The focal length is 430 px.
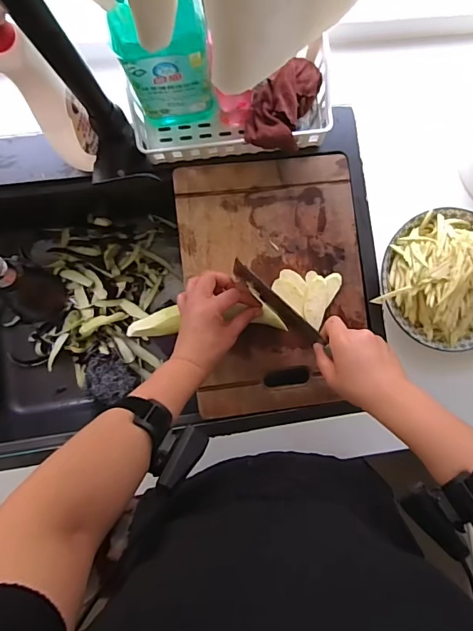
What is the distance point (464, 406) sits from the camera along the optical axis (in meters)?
0.691

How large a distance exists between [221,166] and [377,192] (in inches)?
16.17

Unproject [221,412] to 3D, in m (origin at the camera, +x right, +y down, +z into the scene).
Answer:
(-0.017, 0.136, 0.629)

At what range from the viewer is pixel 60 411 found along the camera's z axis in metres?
0.810

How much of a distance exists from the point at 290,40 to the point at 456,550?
1.632 feet

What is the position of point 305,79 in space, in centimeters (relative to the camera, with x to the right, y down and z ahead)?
(9.5, -31.8, 54.5)

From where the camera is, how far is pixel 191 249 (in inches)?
24.48

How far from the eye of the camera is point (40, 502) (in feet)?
1.141

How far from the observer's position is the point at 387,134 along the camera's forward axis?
0.824 m

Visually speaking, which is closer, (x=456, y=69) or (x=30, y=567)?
(x=30, y=567)

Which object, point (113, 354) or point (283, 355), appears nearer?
point (283, 355)

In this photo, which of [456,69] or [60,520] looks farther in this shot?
[456,69]

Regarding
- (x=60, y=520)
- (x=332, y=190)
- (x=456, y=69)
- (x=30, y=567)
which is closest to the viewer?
(x=30, y=567)

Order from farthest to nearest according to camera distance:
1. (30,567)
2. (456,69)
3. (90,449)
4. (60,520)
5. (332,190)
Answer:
(456,69)
(332,190)
(90,449)
(60,520)
(30,567)

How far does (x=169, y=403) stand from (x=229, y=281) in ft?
0.603

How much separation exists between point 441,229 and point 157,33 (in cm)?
42.5

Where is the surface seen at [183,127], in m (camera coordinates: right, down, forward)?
(-0.075, -0.278, 0.618)

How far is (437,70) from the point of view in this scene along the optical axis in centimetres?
72.6

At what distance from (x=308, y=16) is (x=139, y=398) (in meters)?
0.395

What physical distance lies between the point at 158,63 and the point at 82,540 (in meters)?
0.454

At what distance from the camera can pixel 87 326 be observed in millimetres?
783

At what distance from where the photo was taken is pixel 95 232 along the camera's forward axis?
809 mm

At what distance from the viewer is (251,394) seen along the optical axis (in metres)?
0.626
